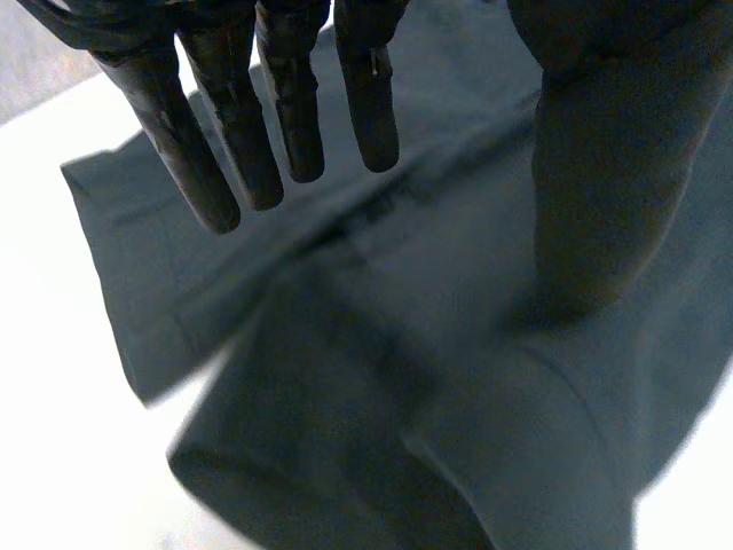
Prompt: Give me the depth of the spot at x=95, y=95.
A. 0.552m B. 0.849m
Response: A. 0.552m

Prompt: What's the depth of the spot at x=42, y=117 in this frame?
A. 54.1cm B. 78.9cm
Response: A. 54.1cm

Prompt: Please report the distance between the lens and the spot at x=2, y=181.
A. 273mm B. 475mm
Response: B. 475mm

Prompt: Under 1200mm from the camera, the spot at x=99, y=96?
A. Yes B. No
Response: A. Yes

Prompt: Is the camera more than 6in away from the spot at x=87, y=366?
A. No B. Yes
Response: B. Yes

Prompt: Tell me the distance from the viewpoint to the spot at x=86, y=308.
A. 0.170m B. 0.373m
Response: B. 0.373m

